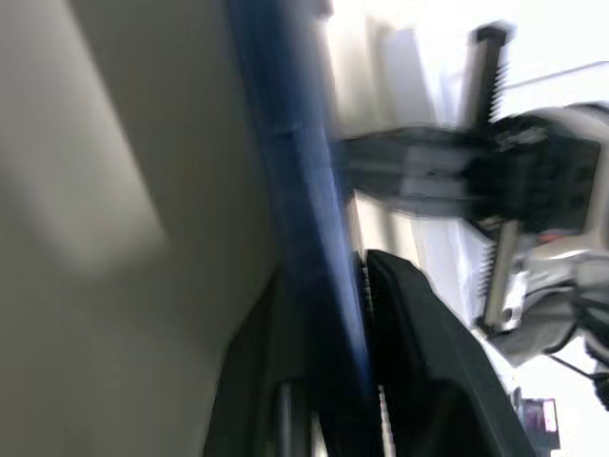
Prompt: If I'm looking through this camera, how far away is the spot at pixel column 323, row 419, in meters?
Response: ~0.067 meters.

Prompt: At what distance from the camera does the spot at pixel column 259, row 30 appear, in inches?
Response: ~2.4 inches.

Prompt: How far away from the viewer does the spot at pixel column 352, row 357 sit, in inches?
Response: ~2.5 inches.

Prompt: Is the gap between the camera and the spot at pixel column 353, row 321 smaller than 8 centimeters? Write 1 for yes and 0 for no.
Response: 1

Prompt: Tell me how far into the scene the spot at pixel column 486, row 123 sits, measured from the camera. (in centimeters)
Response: ~14.3 centimeters.

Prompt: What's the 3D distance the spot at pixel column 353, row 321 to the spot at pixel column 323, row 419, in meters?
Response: ~0.019 meters.

